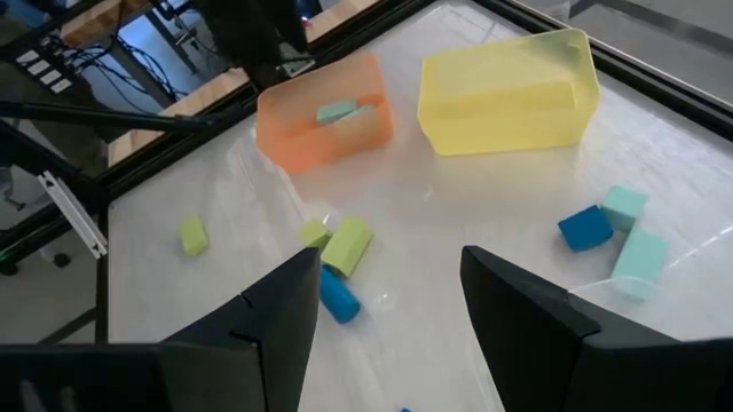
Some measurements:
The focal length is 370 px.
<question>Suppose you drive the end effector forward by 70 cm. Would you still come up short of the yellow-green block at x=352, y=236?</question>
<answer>no</answer>
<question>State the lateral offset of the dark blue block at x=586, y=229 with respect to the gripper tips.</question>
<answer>right: 19.6 cm</answer>
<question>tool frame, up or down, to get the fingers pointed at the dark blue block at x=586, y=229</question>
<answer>down</answer>
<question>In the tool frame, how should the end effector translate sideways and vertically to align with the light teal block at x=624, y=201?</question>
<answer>right: 22.7 cm and down: 6.1 cm</answer>
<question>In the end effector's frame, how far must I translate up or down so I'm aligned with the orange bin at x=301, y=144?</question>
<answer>down: 4.4 cm</answer>
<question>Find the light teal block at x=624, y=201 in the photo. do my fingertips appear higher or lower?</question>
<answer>lower</answer>
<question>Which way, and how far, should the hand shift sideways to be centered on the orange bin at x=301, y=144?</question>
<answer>left: 9.5 cm</answer>
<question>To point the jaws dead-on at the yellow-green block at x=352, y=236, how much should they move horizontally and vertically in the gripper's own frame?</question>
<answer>left: 2.5 cm and down: 12.4 cm</answer>
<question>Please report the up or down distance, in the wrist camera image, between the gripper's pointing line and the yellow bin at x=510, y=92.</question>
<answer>up: 2.3 cm</answer>
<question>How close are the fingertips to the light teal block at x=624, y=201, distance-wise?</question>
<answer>32.3 cm</answer>
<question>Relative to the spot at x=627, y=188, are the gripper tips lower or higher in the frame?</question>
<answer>lower</answer>
